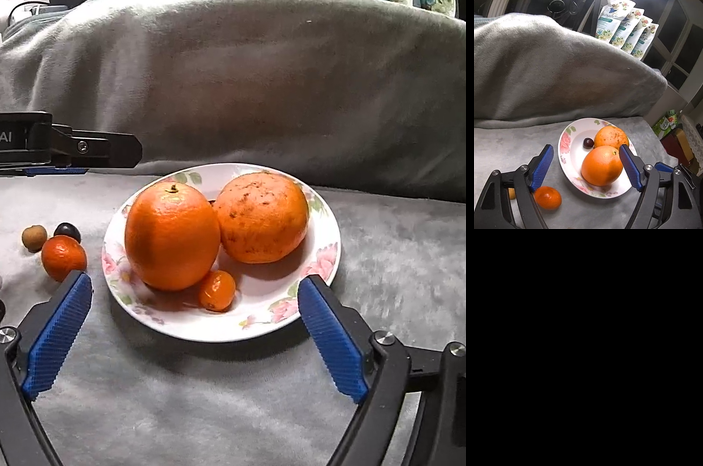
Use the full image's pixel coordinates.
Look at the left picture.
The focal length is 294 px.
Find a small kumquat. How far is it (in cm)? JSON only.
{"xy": [217, 290], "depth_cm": 18.5}
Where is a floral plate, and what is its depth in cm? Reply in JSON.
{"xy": [327, 230], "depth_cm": 20.1}
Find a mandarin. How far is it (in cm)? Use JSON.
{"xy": [63, 257], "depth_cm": 21.2}
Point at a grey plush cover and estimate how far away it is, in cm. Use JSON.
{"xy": [405, 278], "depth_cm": 17.9}
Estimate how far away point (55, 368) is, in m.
0.073
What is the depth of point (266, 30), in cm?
21.6
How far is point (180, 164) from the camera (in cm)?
33.5
